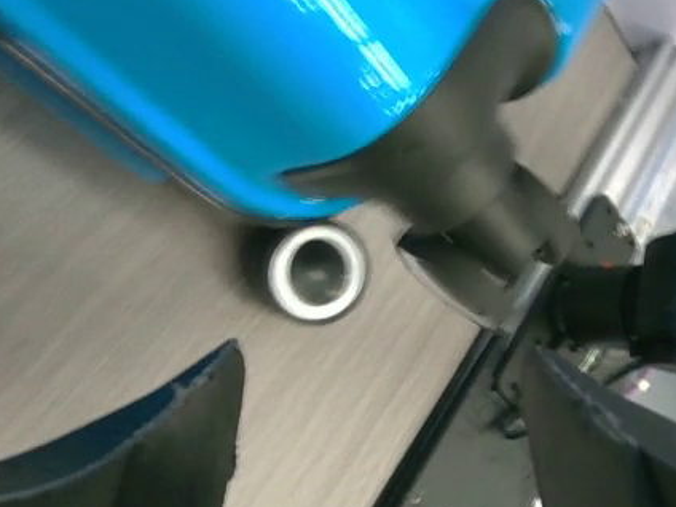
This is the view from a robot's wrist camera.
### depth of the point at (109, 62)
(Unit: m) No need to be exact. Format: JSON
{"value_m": 0.18}

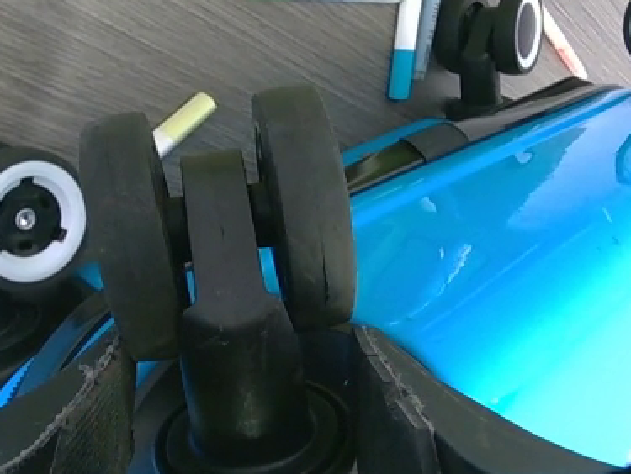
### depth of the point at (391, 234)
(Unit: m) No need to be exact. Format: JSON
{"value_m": 0.22}

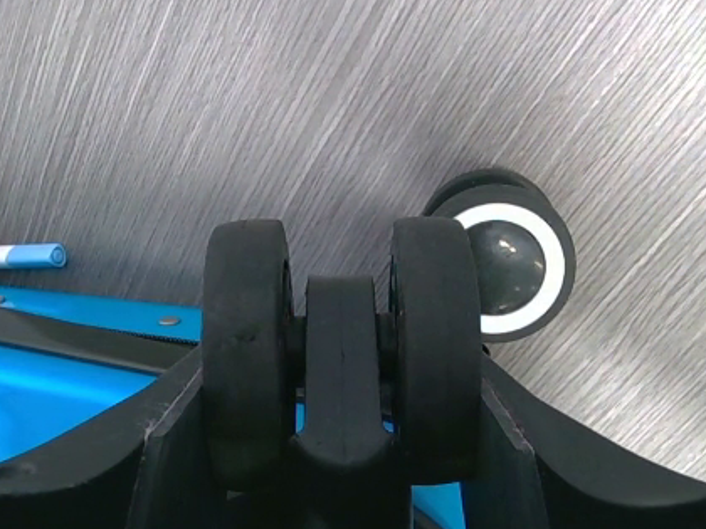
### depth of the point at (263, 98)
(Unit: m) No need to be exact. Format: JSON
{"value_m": 0.28}

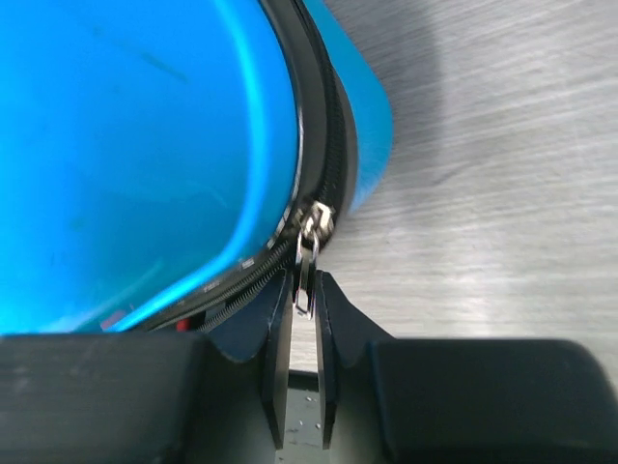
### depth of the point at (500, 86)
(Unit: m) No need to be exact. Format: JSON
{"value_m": 0.20}

